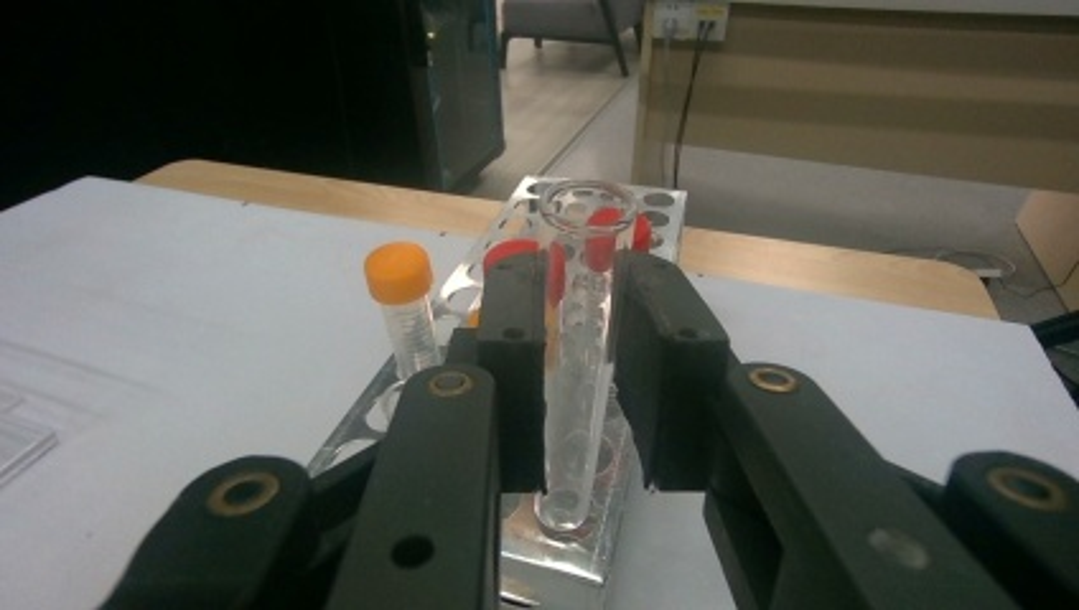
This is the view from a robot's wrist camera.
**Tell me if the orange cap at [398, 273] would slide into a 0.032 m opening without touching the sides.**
Yes.

